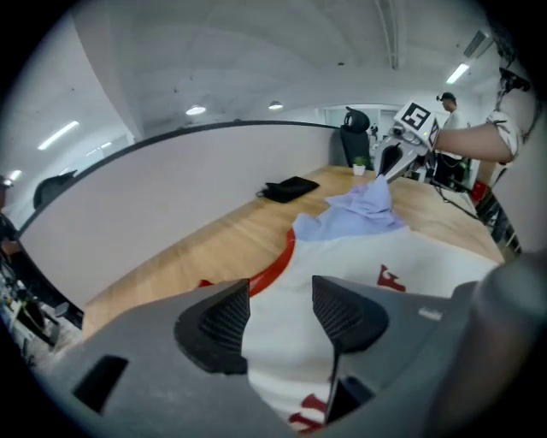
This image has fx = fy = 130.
[INFO] which nearer the spot at pixel column 380, row 168 or the spot at pixel column 280, row 273: the spot at pixel column 280, row 273
[INFO] estimated depth of the spot at pixel column 328, row 117: 187 inches
[INFO] estimated depth of the spot at pixel column 282, row 278: 6 inches
[INFO] nearer of the spot at pixel column 385, row 272 and the spot at pixel column 223, row 268: the spot at pixel column 385, row 272
[INFO] the spot at pixel column 355, row 217 distance from the spot at pixel column 328, row 117: 261 inches
[INFO] the spot at pixel column 355, row 217 camera range: 9 inches
